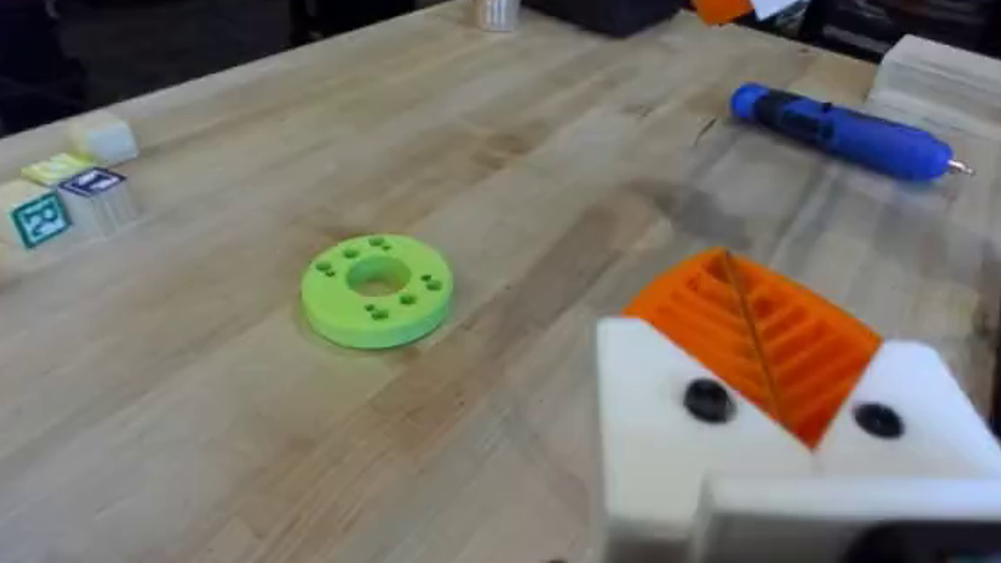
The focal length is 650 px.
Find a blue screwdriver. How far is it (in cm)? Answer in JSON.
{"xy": [894, 148], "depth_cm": 59.8}
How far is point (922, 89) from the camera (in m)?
0.74
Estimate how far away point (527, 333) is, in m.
0.40
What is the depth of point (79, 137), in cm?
47.3
